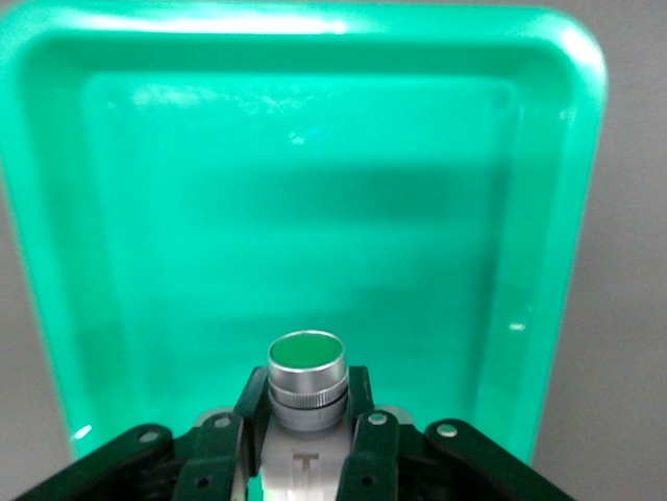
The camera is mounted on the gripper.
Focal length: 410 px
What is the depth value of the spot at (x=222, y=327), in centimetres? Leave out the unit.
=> 23.7
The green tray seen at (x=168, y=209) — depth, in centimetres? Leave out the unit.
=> 21.3
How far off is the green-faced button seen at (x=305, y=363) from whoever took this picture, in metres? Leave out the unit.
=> 0.133
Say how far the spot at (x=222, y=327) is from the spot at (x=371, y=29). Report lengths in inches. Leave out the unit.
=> 6.8
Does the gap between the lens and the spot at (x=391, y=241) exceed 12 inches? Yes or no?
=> No.
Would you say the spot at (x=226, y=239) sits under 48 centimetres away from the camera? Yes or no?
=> Yes.
